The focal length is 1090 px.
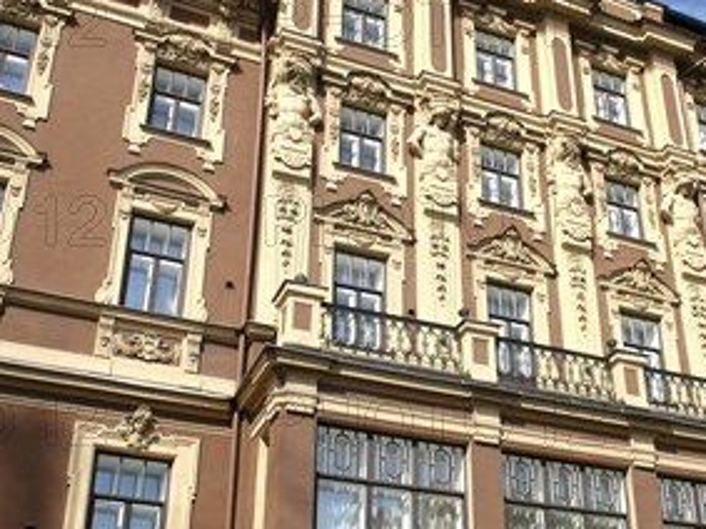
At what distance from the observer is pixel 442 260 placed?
1976 cm

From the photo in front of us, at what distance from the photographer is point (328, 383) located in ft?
52.4

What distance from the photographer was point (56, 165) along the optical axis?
61.1 feet

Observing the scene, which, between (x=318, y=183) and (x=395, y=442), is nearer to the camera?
(x=395, y=442)

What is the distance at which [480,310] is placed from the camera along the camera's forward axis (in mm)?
19564

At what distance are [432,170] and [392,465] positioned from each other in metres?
6.83

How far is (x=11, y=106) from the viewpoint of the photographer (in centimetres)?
1894

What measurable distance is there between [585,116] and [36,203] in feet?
38.1

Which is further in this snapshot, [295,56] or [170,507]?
[295,56]

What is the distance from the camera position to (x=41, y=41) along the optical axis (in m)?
19.9

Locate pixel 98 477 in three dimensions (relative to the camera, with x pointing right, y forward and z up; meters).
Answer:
(-3.57, 16.14, -3.04)

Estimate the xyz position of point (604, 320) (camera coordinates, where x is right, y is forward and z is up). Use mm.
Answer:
(4815, 20538, -1074)

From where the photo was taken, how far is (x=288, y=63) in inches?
813

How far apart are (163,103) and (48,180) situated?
9.14 feet

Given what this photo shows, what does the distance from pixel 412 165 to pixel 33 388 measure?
8.16 metres

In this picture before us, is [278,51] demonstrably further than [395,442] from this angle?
Yes

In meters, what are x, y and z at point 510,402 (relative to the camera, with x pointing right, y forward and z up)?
(2.42, 16.71, -2.14)

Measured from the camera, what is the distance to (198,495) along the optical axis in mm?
16282

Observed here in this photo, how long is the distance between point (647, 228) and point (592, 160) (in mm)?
1854

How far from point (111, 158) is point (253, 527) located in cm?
691

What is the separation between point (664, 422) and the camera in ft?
57.5
